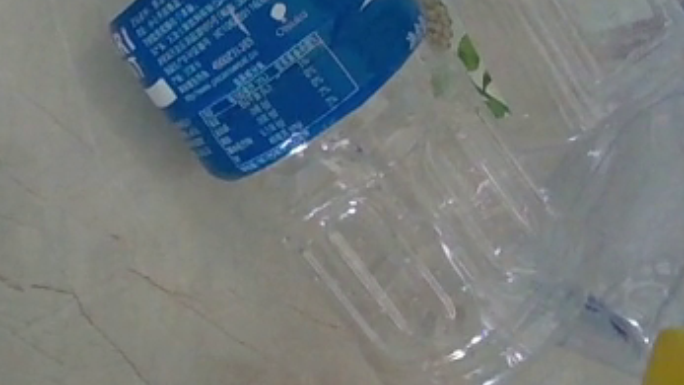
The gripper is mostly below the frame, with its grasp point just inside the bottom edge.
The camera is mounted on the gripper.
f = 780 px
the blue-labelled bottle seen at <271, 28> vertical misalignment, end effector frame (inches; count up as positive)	0.5
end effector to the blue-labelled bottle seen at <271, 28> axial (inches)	3.0
